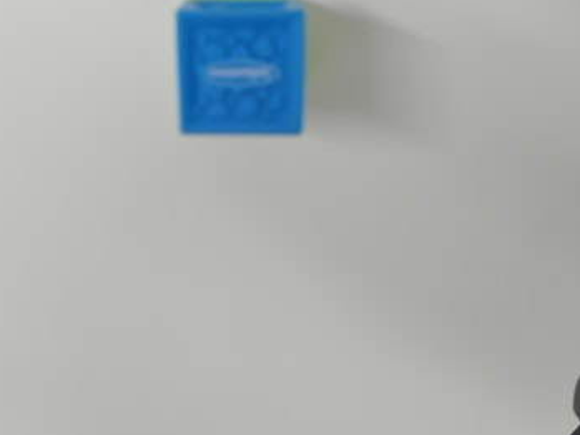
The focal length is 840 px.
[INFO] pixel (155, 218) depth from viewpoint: 48.0 cm
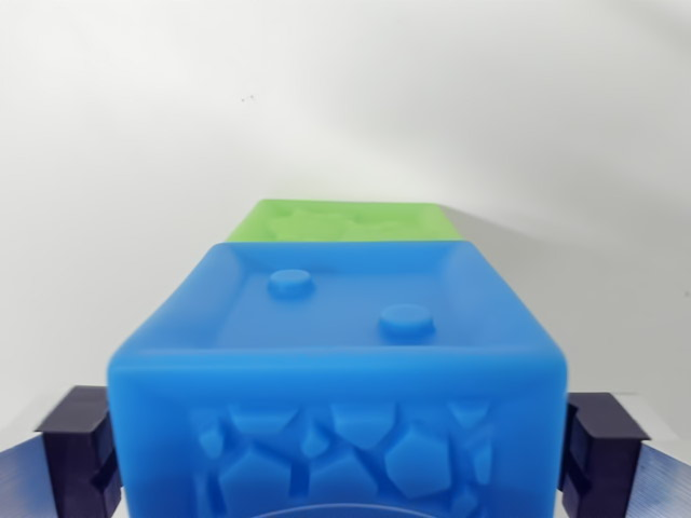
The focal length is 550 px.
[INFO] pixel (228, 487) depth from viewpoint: 7.0 cm
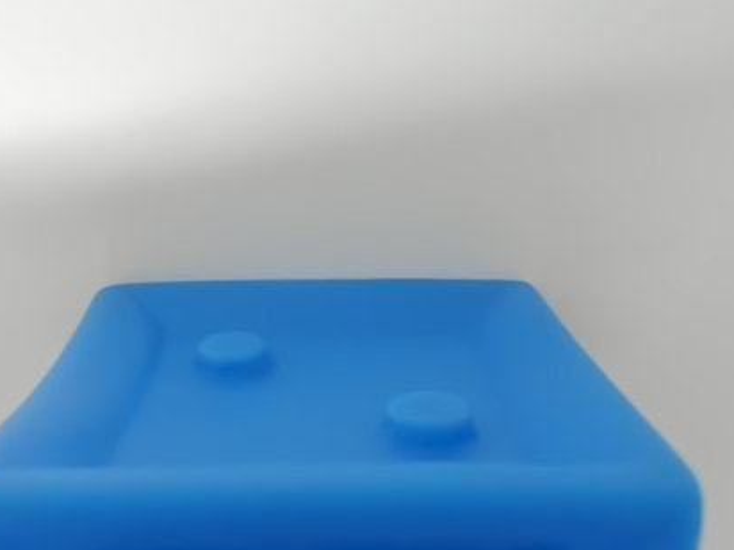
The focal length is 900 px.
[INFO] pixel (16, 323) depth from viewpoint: 11.2 cm
